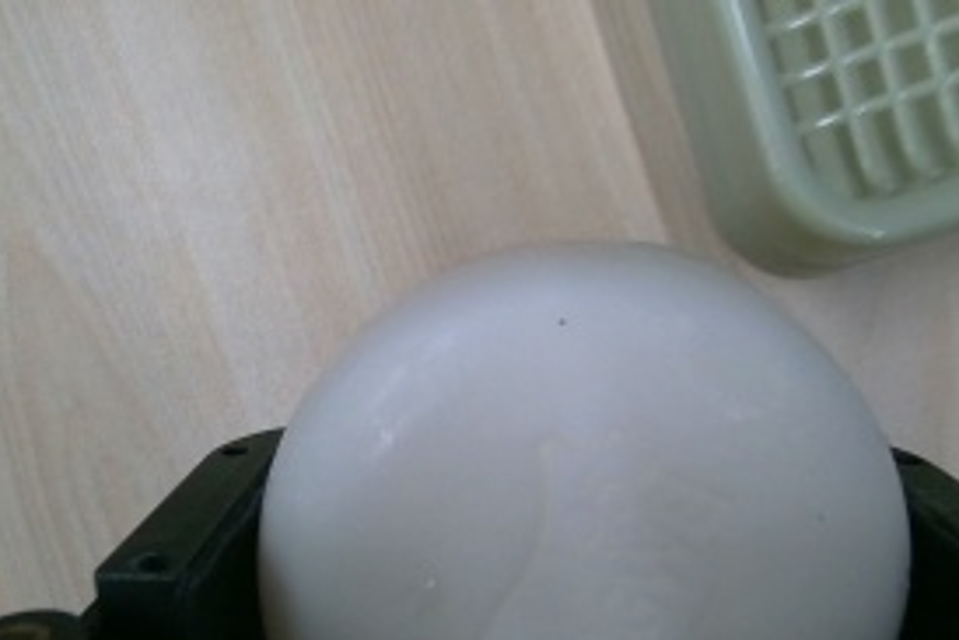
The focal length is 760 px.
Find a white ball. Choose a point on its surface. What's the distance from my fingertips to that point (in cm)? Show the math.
Where the fingertips would meet: at (541, 463), depth ≈ 11.2 cm
White ball: at (589, 554), depth ≈ 6.5 cm
Ahead = object depth − fingertip depth = 6.5 − 11.2 = -4.7 cm
Right of the fingertips ≈ 0.0 cm
Down from the fingertips ≈ 0.5 cm
Total distance = √(ahead² + right² + down²) = √((-4.7)² + 0.0² + 0.5²) = 4.7 cm
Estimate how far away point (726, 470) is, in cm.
6.6
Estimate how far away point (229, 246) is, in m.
0.169
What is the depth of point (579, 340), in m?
0.066
